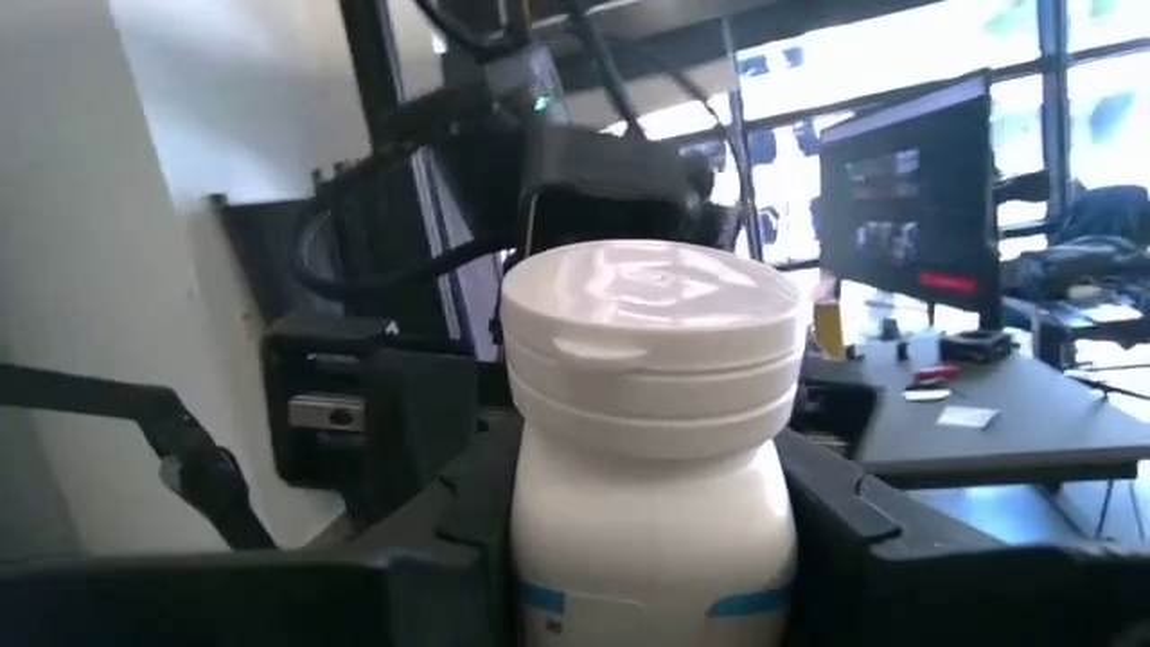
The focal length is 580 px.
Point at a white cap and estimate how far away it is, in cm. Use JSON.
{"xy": [617, 304], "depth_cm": 7.0}
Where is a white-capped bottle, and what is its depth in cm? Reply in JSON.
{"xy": [653, 326], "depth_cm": 6.5}
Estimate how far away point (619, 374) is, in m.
0.07
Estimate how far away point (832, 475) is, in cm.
7.5
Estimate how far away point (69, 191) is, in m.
1.97
